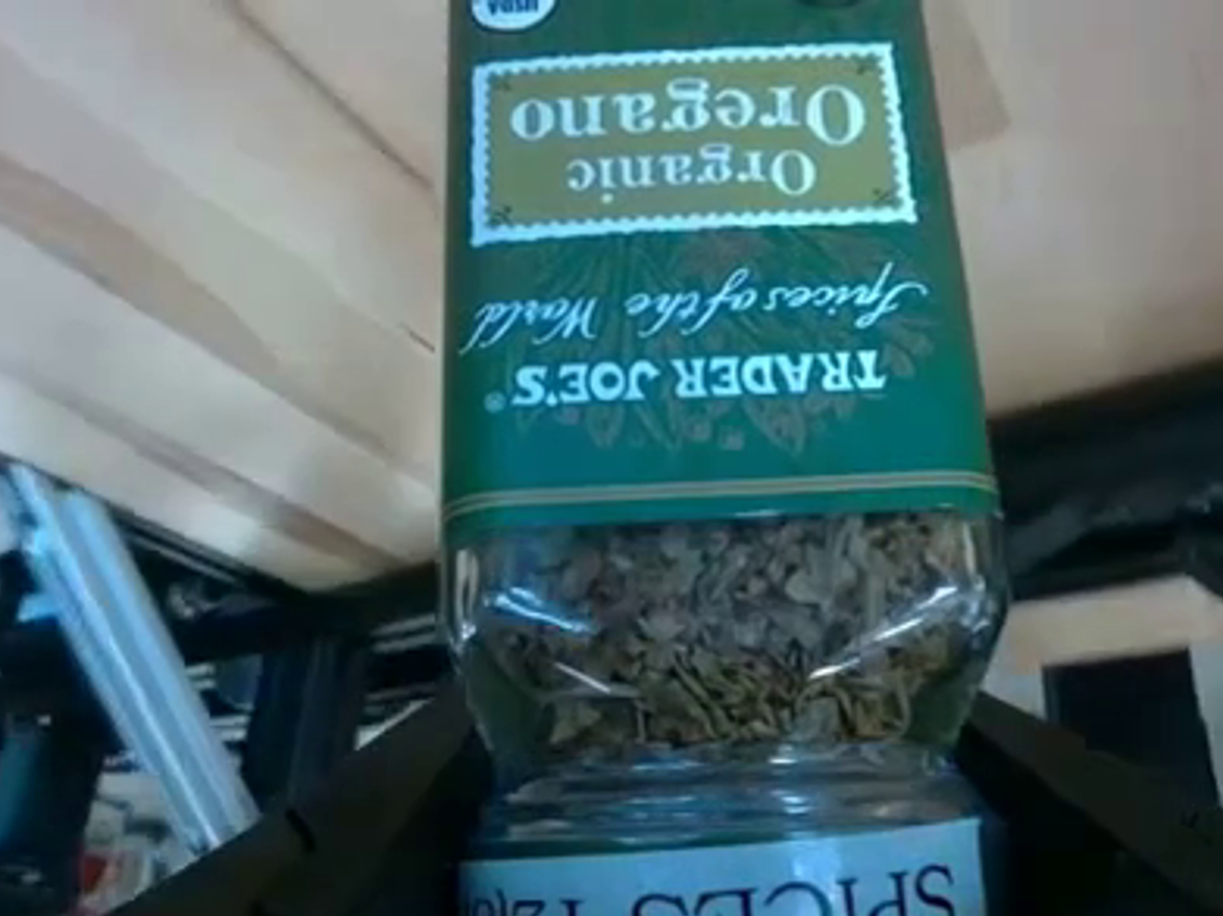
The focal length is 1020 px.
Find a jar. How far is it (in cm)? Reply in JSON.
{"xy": [720, 533], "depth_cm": 7.1}
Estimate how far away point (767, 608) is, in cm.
7.0
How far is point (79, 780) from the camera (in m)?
0.503
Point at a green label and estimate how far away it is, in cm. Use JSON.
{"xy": [714, 342], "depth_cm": 7.3}
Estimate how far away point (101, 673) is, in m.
0.311
